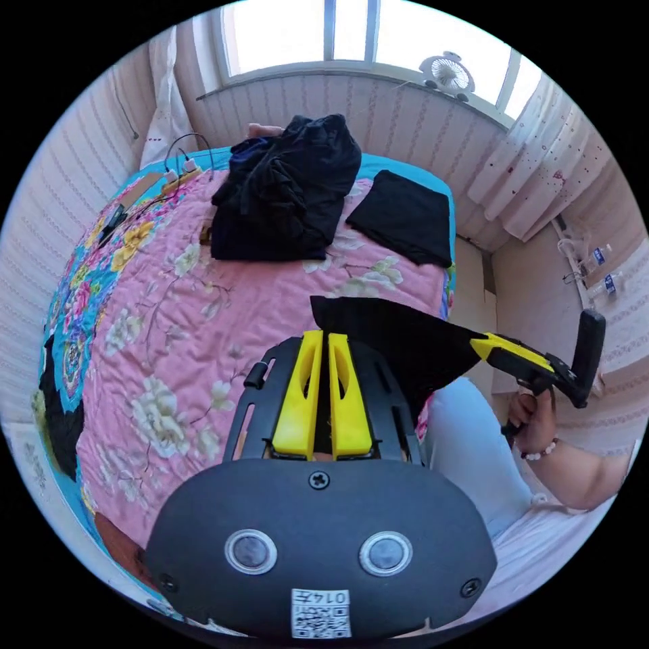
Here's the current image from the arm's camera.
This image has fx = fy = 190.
**Question:** What's the depth of pixel (234, 278) in this frame in inches? Tell me briefly.
**Answer:** 14.4 in.

**Question:** What distance is pixel (212, 369) from the camera at in inches? Answer in a sentence.
**Answer:** Pixel (212, 369) sits about 12.1 in away.

**Question:** Which has the larger distance to the camera, pixel (255, 253) or pixel (491, 319)? Answer in a sentence.
**Answer:** The farther one is pixel (491, 319).

**Question:** Please tell me the depth of pixel (186, 263) as seen from the camera. I need it in inches. Answer in a sentence.
**Answer:** I'd estimate 15.0 in.

**Question:** I'd like the distance from the camera to pixel (234, 248). I need it in inches. Tell me briefly.
**Answer:** Maybe 14.0 in.

**Question:** Give me the depth of pixel (346, 176). I need it in inches. Answer in a sentence.
**Answer:** I'd estimate 14.3 in.

